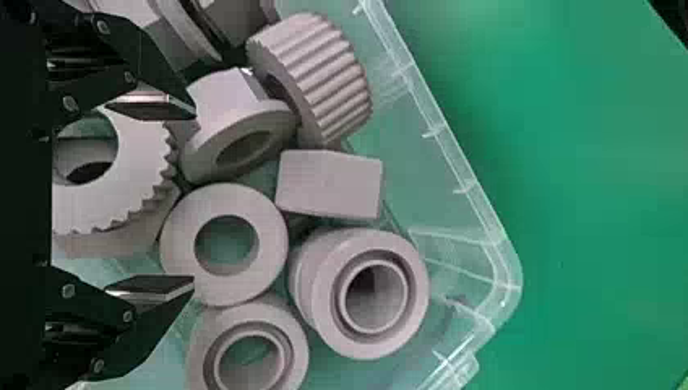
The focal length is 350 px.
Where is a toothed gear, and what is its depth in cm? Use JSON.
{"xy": [302, 57], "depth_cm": 23.8}
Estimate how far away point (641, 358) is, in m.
0.526
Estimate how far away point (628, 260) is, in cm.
51.7
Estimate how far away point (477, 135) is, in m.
0.436
